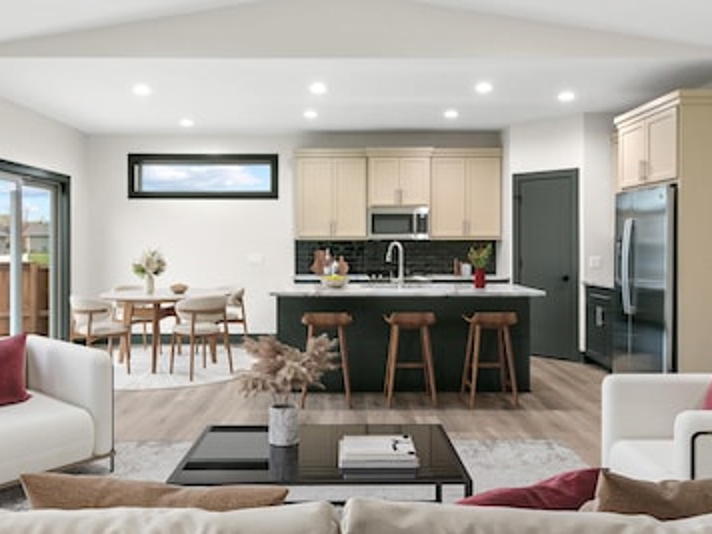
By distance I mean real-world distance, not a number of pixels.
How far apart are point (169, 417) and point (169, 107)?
3.36m

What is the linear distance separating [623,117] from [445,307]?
7.29 feet

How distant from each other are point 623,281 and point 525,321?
909mm

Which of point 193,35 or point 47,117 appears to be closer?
point 193,35

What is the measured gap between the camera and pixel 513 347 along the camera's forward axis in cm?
662

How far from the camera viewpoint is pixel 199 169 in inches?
385

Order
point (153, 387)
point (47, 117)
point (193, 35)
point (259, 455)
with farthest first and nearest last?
point (47, 117), point (153, 387), point (193, 35), point (259, 455)

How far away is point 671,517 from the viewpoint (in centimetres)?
140

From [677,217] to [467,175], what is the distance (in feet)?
11.6

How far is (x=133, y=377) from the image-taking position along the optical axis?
7.33 m

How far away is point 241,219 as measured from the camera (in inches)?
383

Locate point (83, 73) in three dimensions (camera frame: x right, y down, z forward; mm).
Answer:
(-2103, -1490, 6138)

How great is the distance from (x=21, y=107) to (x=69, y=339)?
260cm

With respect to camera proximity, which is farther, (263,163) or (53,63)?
(263,163)

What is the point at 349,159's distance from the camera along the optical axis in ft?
30.4

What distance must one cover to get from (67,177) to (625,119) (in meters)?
5.91

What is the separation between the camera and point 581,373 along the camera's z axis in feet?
25.2

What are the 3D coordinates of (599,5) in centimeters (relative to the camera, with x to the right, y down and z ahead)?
(156, -168, 526)

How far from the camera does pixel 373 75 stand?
20.5ft

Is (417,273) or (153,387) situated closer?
(153,387)

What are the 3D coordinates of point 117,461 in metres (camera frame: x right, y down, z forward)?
(-1.35, 1.10, 4.43)

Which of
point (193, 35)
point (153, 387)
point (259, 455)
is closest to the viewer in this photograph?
point (259, 455)

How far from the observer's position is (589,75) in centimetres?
634
